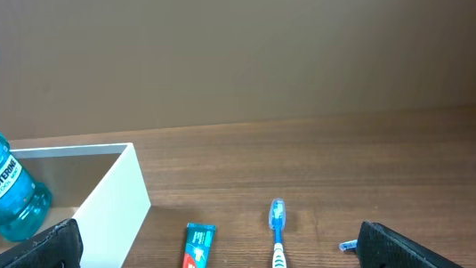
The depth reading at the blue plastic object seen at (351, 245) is 30.3 cm.
